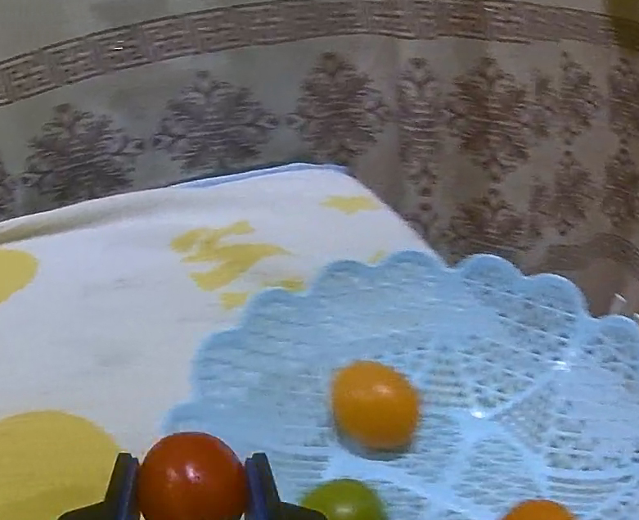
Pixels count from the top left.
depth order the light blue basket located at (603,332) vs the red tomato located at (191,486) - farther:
The light blue basket.
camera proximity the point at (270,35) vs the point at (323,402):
The point at (323,402).
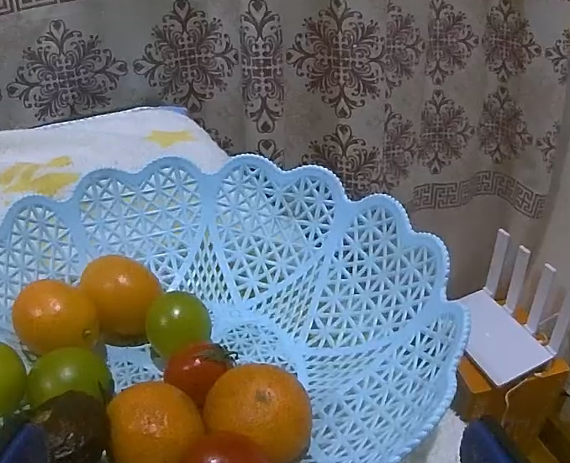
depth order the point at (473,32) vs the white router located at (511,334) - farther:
The white router located at (511,334).
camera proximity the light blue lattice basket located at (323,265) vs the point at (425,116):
The light blue lattice basket located at (323,265).
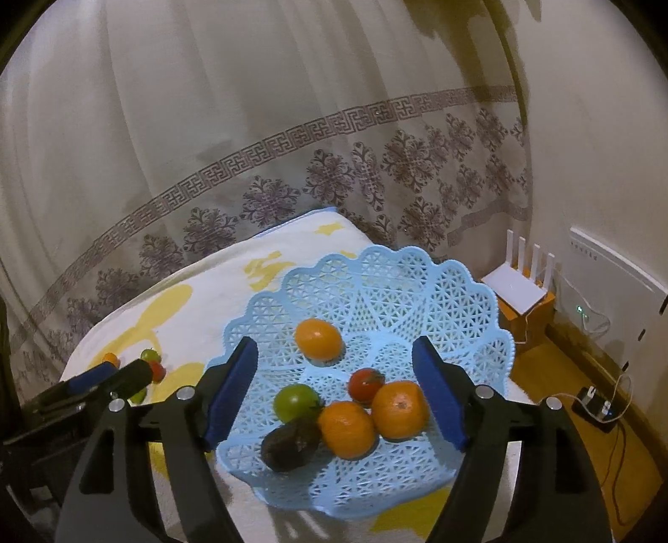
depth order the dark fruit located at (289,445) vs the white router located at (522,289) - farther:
The white router.
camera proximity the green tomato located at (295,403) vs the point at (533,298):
The green tomato located at (295,403).
